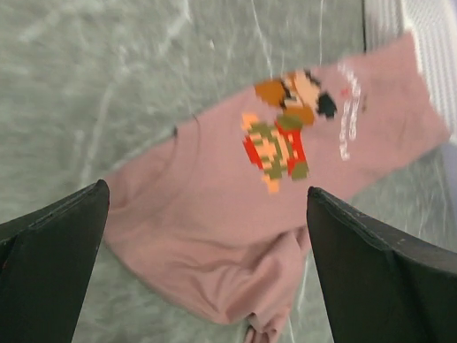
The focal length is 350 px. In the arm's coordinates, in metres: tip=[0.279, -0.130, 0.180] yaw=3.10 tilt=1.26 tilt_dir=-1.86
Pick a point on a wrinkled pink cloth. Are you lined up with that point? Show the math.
Wrinkled pink cloth: at (206, 224)
Going straight down, the gripper lands at: (86, 220)
Gap right in the image ≈ 0.104 m
Gap up in the image ≈ 0.003 m
Image right, in the arm's axes = (cos(yaw), sin(yaw)) = (cos(3.10), sin(3.10)) = (-0.999, 0.042)
Image up, in the arm's axes = (-sin(yaw), cos(yaw)) = (-0.042, -0.999)
Move = gap right × image right + gap up × image up = 0.104 × (-0.999, 0.042) + 0.003 × (-0.042, -0.999) = (-0.104, 0.001) m
Goal = tip + move = (0.279, -0.130) + (-0.104, 0.001) = (0.175, -0.129) m
Length of the move = √((-0.104)² + 0.001²) = 0.104 m
Lined up (within 0.02 m)? 0.104 ≥ 0.02, so no
